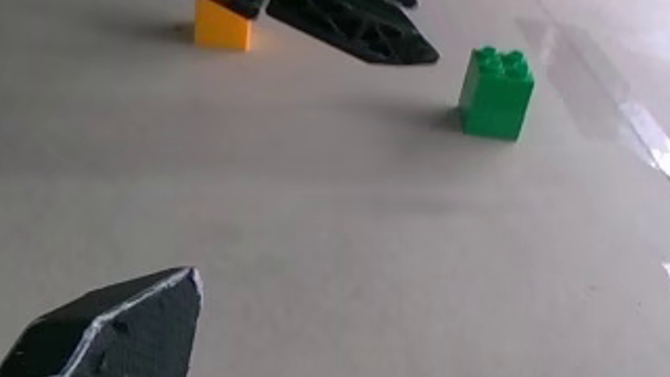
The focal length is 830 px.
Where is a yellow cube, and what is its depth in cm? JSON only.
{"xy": [212, 26], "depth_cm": 46.6}
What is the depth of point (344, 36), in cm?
39.1
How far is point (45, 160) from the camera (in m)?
0.361
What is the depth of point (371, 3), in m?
0.381
